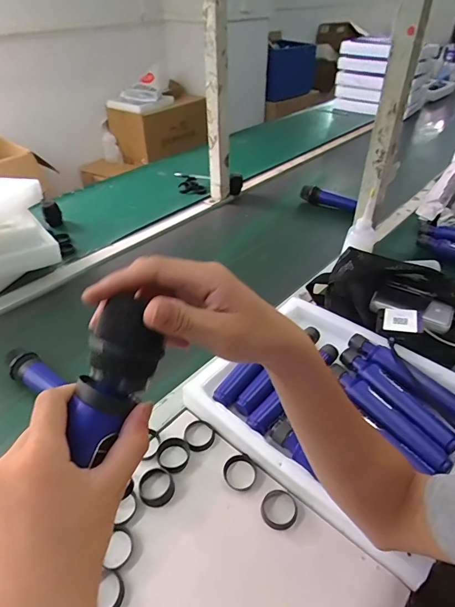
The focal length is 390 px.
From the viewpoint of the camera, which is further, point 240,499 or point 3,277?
point 3,277

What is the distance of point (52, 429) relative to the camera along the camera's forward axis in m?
0.222

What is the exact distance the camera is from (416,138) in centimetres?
166.1

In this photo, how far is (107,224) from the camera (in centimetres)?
112.3

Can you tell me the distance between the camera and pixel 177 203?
1.164m

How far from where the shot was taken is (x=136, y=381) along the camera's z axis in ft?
0.832

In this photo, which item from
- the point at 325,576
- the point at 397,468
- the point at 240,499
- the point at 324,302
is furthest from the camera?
the point at 324,302

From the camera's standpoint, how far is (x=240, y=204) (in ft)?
3.708

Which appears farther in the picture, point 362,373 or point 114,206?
point 114,206

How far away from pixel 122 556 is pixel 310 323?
444 mm

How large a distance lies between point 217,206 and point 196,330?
35.44 inches

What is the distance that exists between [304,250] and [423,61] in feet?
4.868

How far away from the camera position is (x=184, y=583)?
41.7 cm

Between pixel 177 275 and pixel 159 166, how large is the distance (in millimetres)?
1188

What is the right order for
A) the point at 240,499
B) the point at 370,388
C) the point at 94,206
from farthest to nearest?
the point at 94,206, the point at 370,388, the point at 240,499

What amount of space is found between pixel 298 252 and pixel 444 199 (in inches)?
15.95

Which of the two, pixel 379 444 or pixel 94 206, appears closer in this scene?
pixel 379 444

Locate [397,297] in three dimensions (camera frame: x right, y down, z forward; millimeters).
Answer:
(322, -11, 735)

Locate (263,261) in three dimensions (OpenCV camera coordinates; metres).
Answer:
(0.096, -0.113, 1.046)

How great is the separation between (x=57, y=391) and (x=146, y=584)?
30.2 cm

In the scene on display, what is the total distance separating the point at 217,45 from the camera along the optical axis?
0.938 metres

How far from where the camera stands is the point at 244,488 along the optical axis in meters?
0.497

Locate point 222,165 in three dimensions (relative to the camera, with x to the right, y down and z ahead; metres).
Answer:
(-0.013, -0.386, 1.086)
